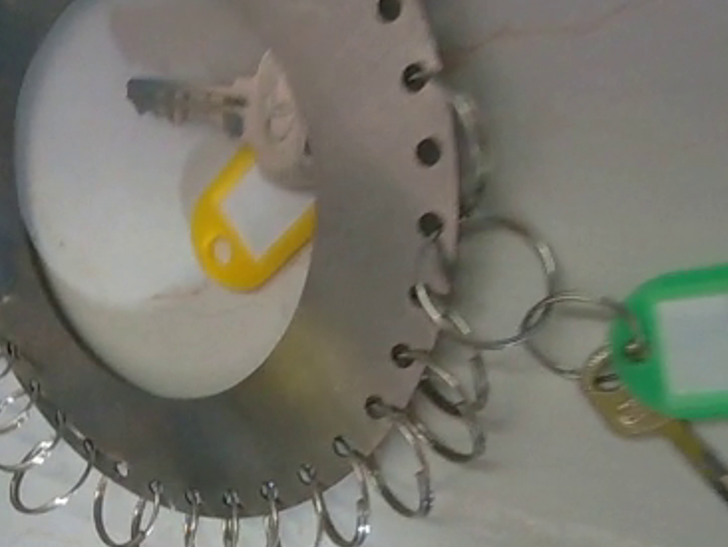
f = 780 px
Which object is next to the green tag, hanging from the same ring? A brass-coloured key is next to the green tag on the same ring.
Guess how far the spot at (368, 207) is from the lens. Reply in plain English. The camera is 13.5cm from the spot at (368, 207).
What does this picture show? A round metal key holder with many small rings through holes along its edge lies on a pale surface, along with two keys and their yellow and green tags.
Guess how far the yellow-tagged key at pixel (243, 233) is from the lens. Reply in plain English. Looks like 15.3cm.
